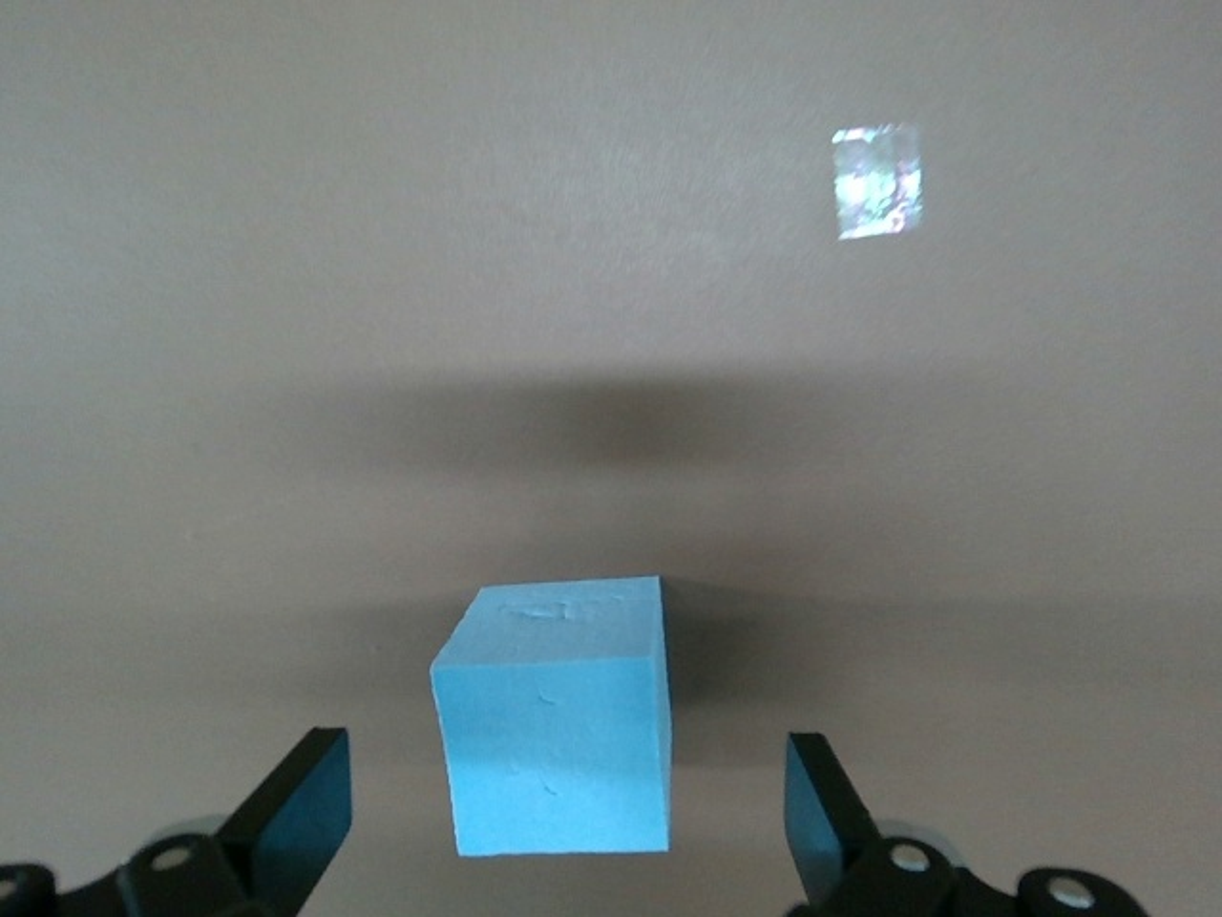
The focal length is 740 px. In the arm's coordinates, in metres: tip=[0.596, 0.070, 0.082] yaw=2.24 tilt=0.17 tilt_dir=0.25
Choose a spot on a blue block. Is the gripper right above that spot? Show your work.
Blue block: at (548, 673)
Going straight down, the gripper lands at: (582, 690)
Error right in the image ≈ -0.008 m
Error up in the image ≈ 0.005 m
Image right, in the arm's axes = (cos(yaw), sin(yaw)) = (cos(2.24), sin(2.24)) = (-0.620, 0.784)
Image up, in the arm's axes = (-sin(yaw), cos(yaw)) = (-0.784, -0.620)
Move = error right × image right + error up × image up = -0.008 × (-0.620, 0.784) + 0.005 × (-0.784, -0.620) = (0.001, -0.009) m
Target = tip + move = (0.596, 0.070) + (0.001, -0.009) = (0.597, 0.061) m
Length of the move = √(0.001² + (-0.009)²) = 0.009 m
Lined up (within 0.02 m)? 0.009 < 0.02, so yes
